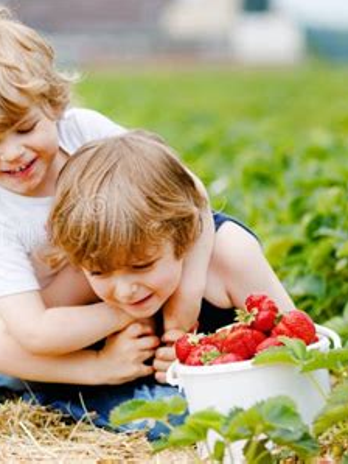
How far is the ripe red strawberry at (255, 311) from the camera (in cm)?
278.1
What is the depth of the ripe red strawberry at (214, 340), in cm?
280.1
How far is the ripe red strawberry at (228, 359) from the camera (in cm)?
272.1
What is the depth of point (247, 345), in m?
2.742
